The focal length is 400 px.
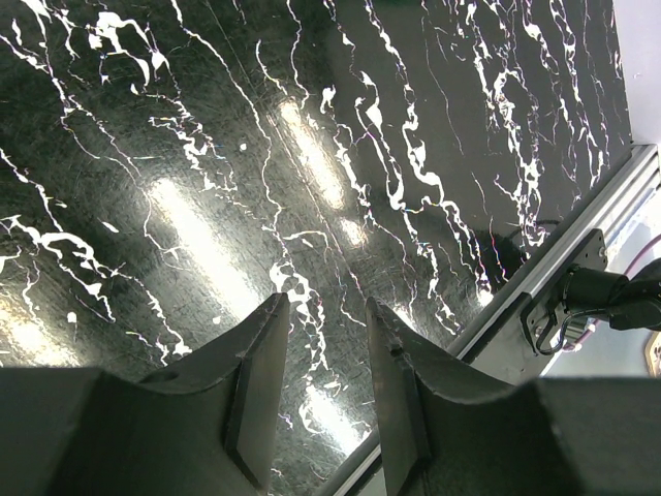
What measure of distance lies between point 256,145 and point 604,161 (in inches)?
20.53

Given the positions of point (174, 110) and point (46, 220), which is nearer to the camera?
point (46, 220)

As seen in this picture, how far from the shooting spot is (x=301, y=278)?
0.326m

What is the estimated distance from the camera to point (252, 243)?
299 millimetres

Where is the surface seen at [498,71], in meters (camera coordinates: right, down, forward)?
(0.174, -0.188, 0.418)

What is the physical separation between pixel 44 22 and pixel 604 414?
0.292 m

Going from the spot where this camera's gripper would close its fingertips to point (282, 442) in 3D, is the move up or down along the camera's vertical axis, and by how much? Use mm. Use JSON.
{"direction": "down", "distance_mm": 142}

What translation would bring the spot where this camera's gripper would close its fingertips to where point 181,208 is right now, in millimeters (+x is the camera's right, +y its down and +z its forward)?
(-99, -48, 119)

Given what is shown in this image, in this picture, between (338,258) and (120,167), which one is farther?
(338,258)

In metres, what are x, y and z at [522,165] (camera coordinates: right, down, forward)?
(0.219, -0.099, 0.462)

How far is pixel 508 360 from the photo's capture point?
1.630 ft

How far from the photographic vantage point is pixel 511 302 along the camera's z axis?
1.636 ft

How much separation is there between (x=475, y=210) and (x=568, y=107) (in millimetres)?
207

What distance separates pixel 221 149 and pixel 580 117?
47.6cm

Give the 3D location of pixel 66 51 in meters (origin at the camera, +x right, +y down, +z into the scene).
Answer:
(-0.149, -0.113, 0.224)

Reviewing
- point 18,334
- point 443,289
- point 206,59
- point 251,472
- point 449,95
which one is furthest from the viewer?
point 443,289

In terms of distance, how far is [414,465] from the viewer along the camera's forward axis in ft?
0.219

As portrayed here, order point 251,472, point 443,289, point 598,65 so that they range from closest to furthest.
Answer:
point 251,472 → point 443,289 → point 598,65

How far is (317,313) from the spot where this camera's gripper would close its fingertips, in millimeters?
193

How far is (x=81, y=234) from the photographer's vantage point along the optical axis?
240 mm

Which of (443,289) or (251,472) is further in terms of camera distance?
(443,289)

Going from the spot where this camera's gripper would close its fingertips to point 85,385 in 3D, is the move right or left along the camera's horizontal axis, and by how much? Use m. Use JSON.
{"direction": "left", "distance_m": 0.019}

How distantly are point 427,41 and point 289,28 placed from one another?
0.456 feet

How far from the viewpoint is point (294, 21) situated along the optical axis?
293mm

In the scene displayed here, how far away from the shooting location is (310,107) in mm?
309

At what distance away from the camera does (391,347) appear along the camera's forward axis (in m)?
0.094

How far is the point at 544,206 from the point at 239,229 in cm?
39.3
